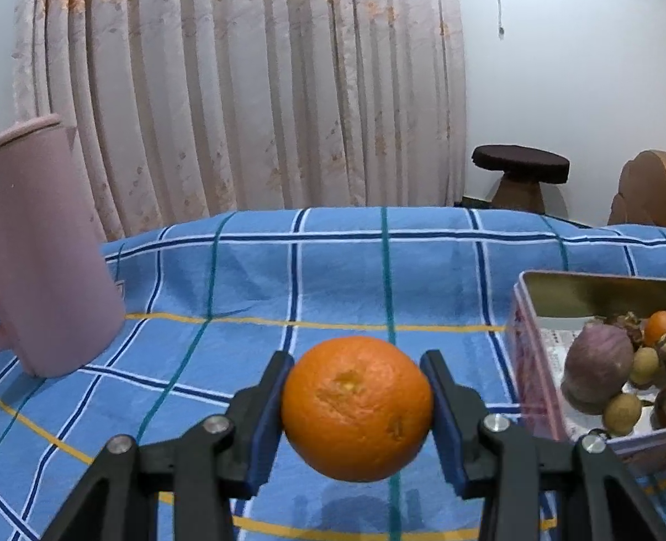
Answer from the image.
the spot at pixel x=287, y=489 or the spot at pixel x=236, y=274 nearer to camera The spot at pixel x=287, y=489
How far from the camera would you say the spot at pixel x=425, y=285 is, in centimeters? 25.9 cm
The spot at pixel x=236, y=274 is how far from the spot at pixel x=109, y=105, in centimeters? 74.5 cm
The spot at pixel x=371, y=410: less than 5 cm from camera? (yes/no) No
